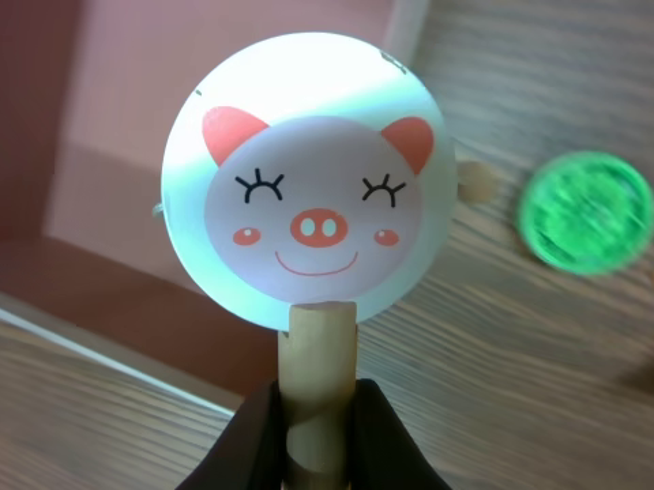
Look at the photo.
If this photo were rotated a quarter turn counterclockwise, would the green round toy end up below or above the pig-face rattle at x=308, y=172? -> above
Sweeping your eyes across from the left edge, would the green round toy be seen after or before the midpoint? -> after
If the pig-face rattle were moved to exactly where the green round toy is, would it look bigger in the photo? -> no
Would the part of the box at x=38, y=86 be in the half of this photo touching the neighbouring image if the neighbour went on the right? -> no
